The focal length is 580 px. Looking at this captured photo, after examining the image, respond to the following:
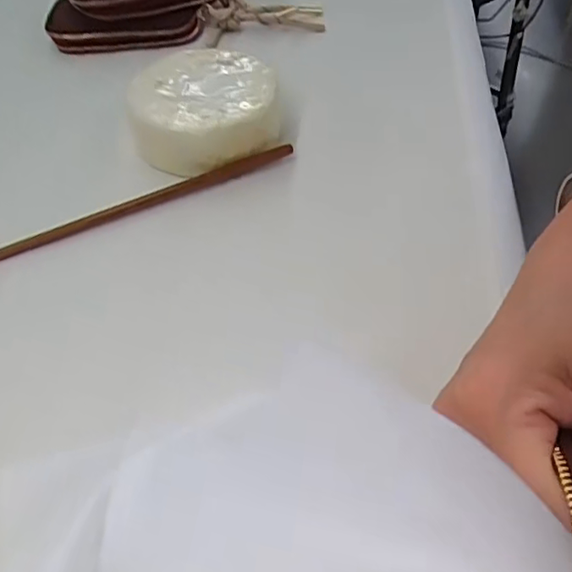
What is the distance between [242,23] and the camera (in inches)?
18.92

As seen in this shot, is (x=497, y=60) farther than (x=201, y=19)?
Yes

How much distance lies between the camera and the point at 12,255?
0.320m

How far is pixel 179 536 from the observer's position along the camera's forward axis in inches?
7.82

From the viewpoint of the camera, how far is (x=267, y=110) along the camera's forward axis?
36.1cm

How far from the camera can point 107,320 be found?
30.2cm

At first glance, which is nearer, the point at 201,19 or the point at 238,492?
the point at 238,492

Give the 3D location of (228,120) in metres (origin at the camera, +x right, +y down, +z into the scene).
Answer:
(-0.034, -0.098, 0.344)

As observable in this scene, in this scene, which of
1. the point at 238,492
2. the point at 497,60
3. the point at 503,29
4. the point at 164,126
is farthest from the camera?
the point at 497,60

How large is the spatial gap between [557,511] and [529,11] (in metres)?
1.709

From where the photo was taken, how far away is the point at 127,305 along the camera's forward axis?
12.28 inches

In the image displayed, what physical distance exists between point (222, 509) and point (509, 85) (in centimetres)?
178.6

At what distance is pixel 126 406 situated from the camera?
10.02 inches

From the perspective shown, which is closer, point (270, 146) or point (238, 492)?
point (238, 492)

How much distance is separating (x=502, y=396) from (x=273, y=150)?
237 millimetres

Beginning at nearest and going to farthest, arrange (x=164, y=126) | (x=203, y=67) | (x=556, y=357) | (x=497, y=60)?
1. (x=556, y=357)
2. (x=164, y=126)
3. (x=203, y=67)
4. (x=497, y=60)

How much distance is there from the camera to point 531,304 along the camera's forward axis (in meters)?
0.206

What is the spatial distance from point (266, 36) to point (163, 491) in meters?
0.399

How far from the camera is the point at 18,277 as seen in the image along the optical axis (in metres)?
0.309

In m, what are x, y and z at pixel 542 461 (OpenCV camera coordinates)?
(0.074, 0.051, 0.169)

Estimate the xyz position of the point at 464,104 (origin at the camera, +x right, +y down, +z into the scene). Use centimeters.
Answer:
(13.4, -13.7, 44.0)

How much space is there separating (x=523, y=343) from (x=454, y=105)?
0.975ft
